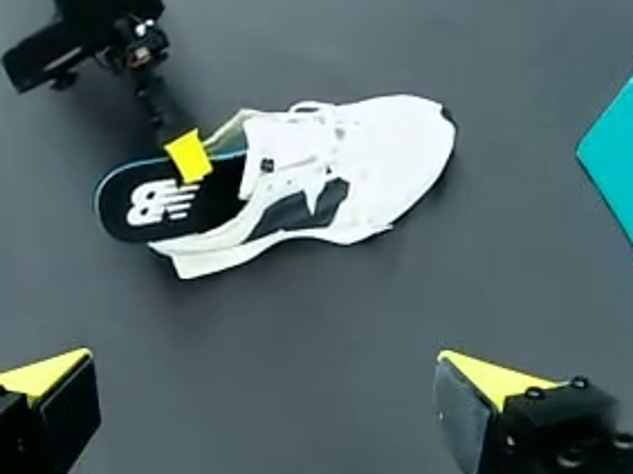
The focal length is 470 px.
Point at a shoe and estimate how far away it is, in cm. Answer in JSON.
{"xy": [335, 174], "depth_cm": 37.2}
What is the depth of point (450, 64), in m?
0.465
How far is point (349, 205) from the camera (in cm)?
38.2
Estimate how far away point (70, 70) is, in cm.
29.4
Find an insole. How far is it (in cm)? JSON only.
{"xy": [147, 203], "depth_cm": 34.3}
